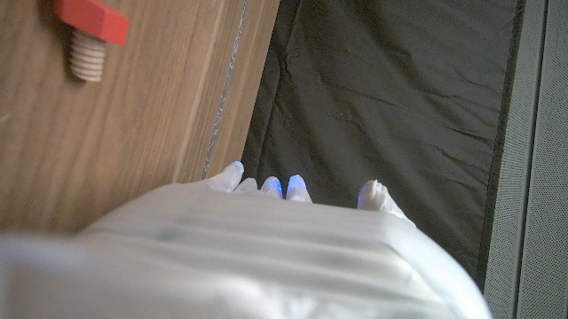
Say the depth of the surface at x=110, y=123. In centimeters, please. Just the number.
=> 12.6
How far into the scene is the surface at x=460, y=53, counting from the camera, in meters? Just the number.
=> 0.646
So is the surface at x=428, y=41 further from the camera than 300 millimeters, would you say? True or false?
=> true
